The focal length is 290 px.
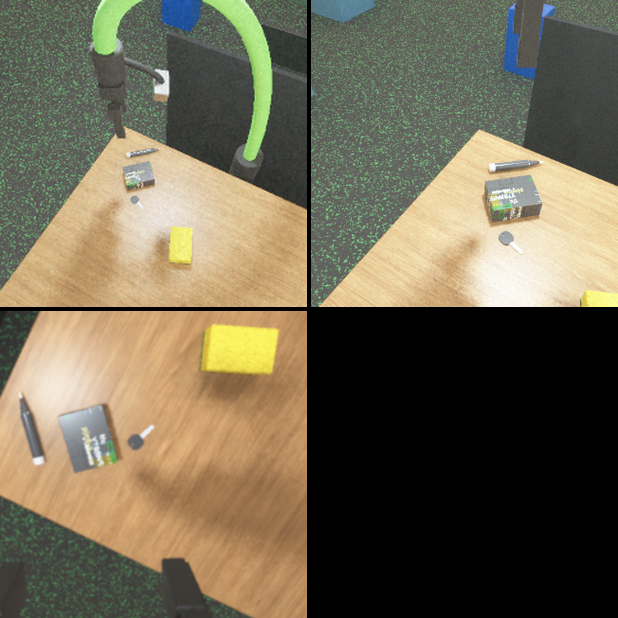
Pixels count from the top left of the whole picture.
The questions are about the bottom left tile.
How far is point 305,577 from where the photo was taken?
57.8cm

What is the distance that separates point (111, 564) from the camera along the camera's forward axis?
1385 millimetres

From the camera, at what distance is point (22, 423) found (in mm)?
418

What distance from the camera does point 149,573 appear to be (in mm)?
1425

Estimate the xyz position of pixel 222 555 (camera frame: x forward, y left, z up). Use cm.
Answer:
(54.2, -11.6, -15.8)

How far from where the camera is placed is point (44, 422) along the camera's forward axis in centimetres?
43.5

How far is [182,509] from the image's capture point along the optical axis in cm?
50.8

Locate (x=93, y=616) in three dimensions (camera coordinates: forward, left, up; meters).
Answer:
(1.441, 0.306, -0.743)

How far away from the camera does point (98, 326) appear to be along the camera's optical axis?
0.412 metres

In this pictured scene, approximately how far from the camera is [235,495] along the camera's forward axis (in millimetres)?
517
